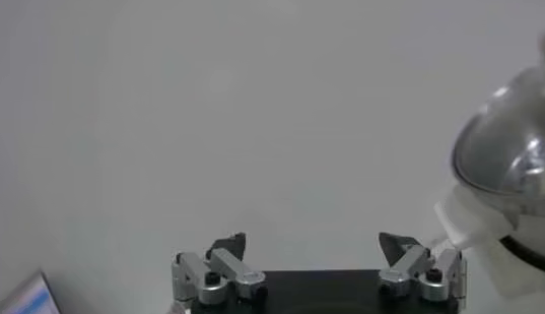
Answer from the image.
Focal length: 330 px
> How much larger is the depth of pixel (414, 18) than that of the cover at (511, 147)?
0.191m
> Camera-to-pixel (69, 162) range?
0.710m
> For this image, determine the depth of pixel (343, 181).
0.610m
